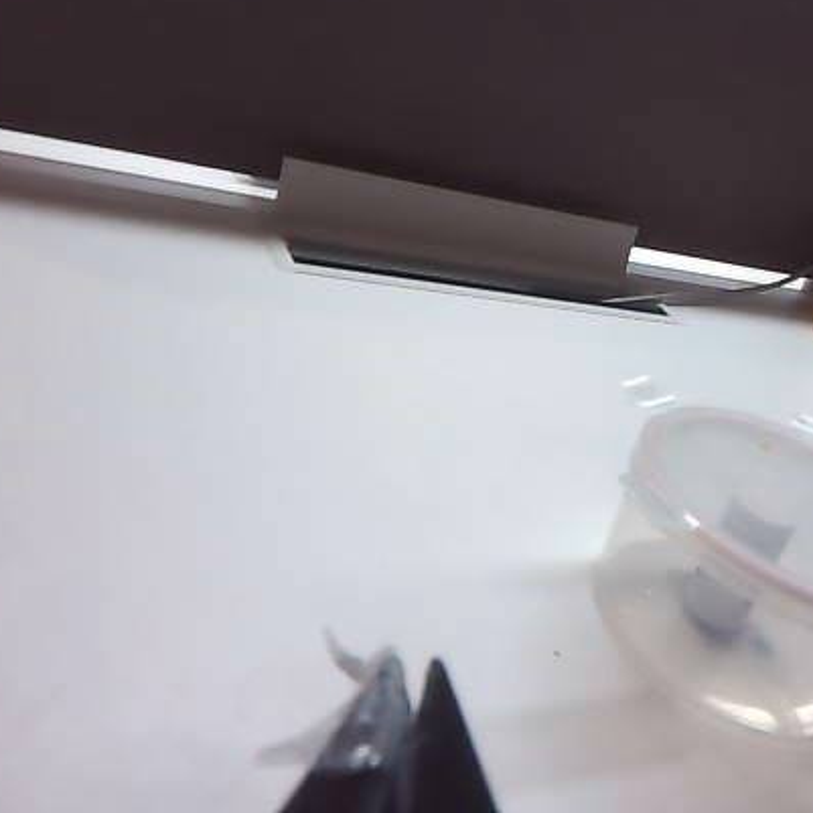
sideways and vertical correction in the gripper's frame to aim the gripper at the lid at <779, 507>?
Right 14.2 cm / down 22.0 cm.

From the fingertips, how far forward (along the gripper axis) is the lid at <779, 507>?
29.4 cm.

